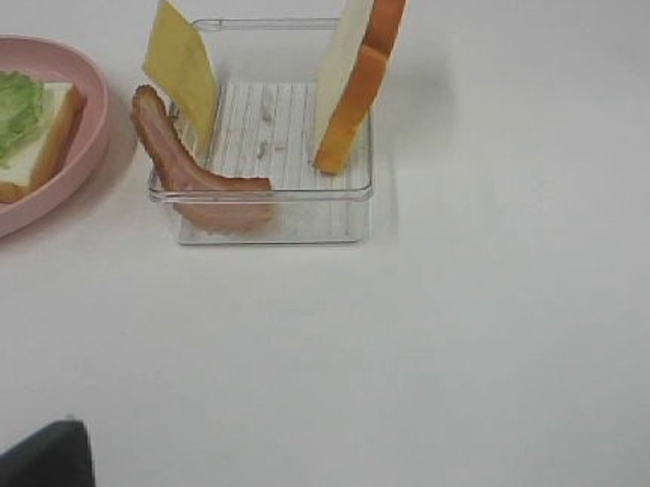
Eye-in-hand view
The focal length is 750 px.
Prompt: Relative to the gripper, is the bacon strip near (178, 171) on the right or the left in this photo?
Response: left

Prompt: The bacon strip near (178, 171) doesn't move. Which way, right or left, does the bread slice near (352, 71) need to travel in the image to reach it?
Response: left

Prompt: with the bread slice near (352, 71) as reference, is the bacon strip near (178, 171) up or down in the image
Response: down

Prompt: If we drive the gripper forward 20 cm, do the fingertips go past the point where they'd be even with the bacon strip near (178, 171)? (yes/no)
Response: no

